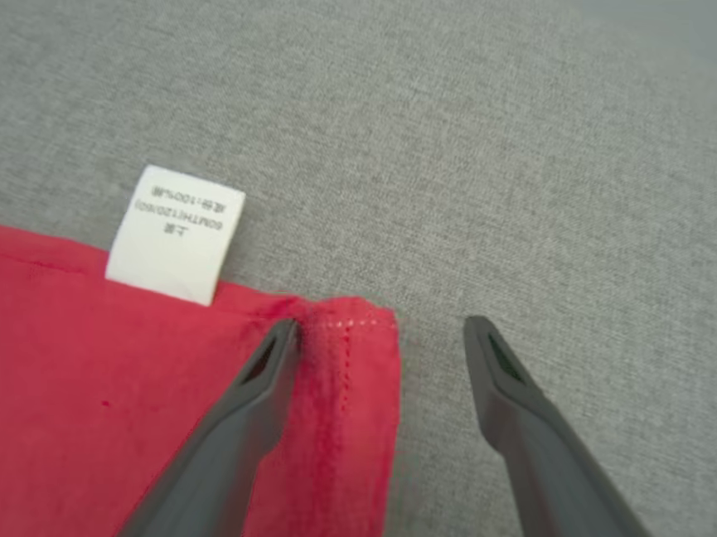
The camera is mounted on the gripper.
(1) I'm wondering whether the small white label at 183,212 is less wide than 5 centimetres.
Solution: Yes
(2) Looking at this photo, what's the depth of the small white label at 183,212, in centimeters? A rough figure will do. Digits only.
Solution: 11
